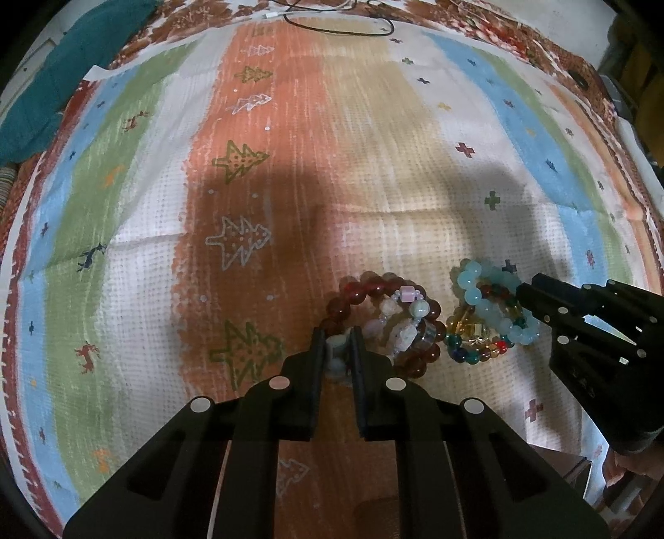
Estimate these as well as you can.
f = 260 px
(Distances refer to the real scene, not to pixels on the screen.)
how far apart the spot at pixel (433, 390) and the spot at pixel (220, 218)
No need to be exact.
approx 7 inches
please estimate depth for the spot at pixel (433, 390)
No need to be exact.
The spot at pixel (433, 390) sits about 5 inches away.
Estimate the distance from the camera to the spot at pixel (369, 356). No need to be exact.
I'd say 4 inches.
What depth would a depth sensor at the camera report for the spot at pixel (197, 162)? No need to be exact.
It's 6 inches away.
